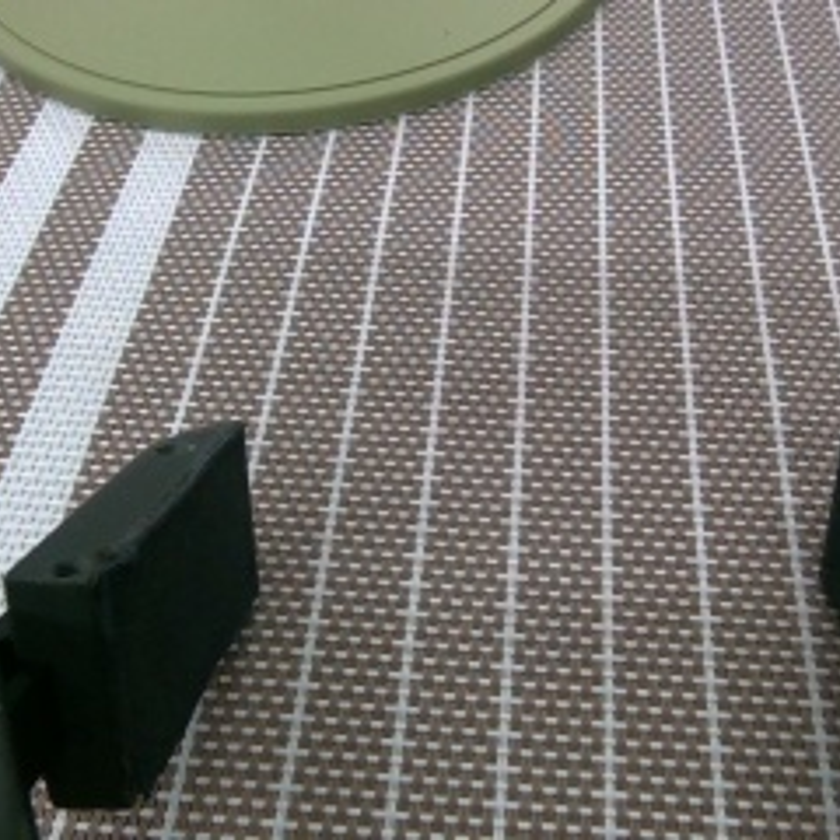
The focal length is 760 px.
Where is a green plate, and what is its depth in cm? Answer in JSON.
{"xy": [204, 64], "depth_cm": 15.0}
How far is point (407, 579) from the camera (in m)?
0.10
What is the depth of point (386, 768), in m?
0.09
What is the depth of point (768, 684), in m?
0.10
